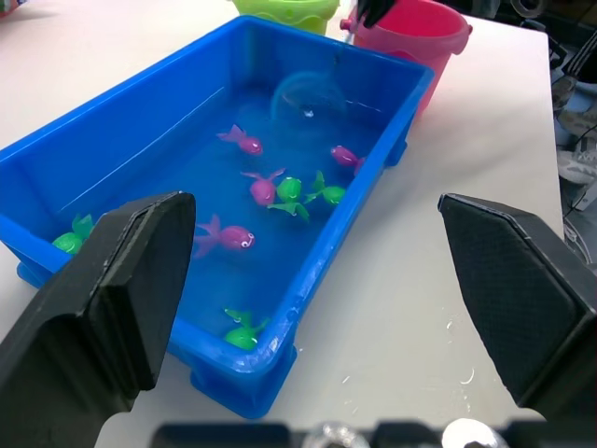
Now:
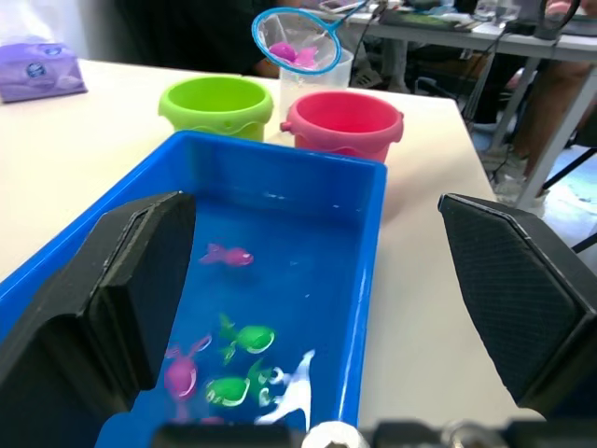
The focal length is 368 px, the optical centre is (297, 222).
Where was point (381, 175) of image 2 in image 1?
[425, 79]
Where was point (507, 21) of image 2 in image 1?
out of view
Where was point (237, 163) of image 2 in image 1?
[292, 54]
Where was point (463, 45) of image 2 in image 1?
out of view
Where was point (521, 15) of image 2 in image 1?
out of view
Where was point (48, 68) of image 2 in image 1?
out of view
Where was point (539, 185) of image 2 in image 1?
out of view
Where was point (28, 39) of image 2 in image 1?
out of view
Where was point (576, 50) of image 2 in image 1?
out of view
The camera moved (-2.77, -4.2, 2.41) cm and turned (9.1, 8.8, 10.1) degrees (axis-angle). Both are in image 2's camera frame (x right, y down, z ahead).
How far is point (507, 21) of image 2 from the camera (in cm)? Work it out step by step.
Match in image 1: out of view, so can't triangulate
Depth ≈ 106.0 cm
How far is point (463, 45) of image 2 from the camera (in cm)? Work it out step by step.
Match in image 1: out of view, so can't triangulate
Depth ≈ 106.5 cm
